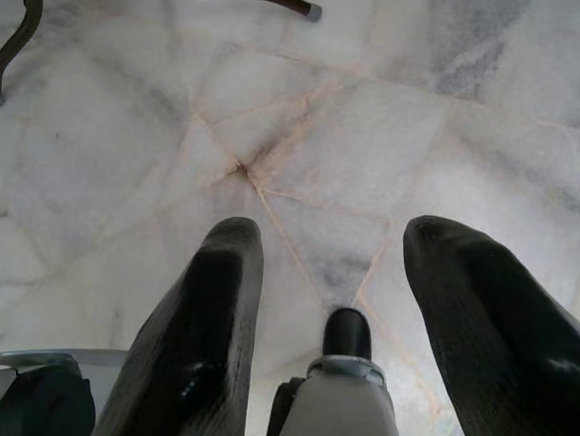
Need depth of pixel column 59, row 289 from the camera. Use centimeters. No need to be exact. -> 71 centimeters.
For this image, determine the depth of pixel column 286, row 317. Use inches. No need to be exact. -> 26 inches.
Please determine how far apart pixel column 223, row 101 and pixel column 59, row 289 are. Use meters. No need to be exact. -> 0.45 meters.
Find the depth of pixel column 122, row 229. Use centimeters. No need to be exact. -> 71 centimeters.
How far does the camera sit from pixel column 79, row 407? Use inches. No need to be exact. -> 12 inches.
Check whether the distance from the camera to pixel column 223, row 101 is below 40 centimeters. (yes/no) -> No.
